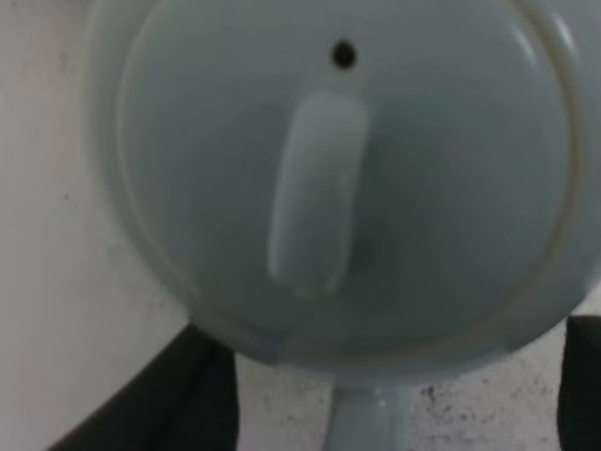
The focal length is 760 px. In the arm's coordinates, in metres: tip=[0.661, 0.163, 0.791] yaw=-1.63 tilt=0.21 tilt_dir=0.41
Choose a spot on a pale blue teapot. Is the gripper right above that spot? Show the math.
Pale blue teapot: pixel (374, 79)
Going straight down, the gripper lands at: (416, 261)
Gap right in the image ~ -0.003 m
Gap up in the image ~ 0.045 m
Image right, in the arm's axes = (cos(yaw), sin(yaw)) = (cos(-1.63), sin(-1.63)) = (-0.059, -0.998)
Image up, in the arm's axes = (-sin(yaw), cos(yaw)) = (0.998, -0.059)
Move = gap right * image right + gap up * image up = -0.003 * (-0.059, -0.998) + 0.045 * (0.998, -0.059) = (0.045, 0.000) m
Goal = tip + move = (0.661, 0.163) + (0.045, 0.000) = (0.706, 0.163) m
Distance to move = sqrt(0.045**2 + 0.000**2) = 0.045 m
Lined up (within 0.02 m)? 0.045 >= 0.02, so no
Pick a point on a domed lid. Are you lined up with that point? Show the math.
Domed lid: pixel (419, 204)
Going straight down, the gripper lands at: (416, 261)
Gap right in the image ~ 0.003 m
Gap up in the image ~ 0.028 m
Image right, in the arm's axes = (cos(yaw), sin(yaw)) = (cos(-1.63), sin(-1.63)) = (-0.059, -0.998)
Image up, in the arm's axes = (-sin(yaw), cos(yaw)) = (0.998, -0.059)
Move = gap right * image right + gap up * image up = 0.003 * (-0.059, -0.998) + 0.028 * (0.998, -0.059) = (0.028, -0.005) m
Goal = tip + move = (0.661, 0.163) + (0.028, -0.005) = (0.689, 0.158) m
Distance to move = sqrt(0.028**2 + (-0.005)**2) = 0.028 m
Lined up (within 0.02 m)? 0.028 >= 0.02, so no
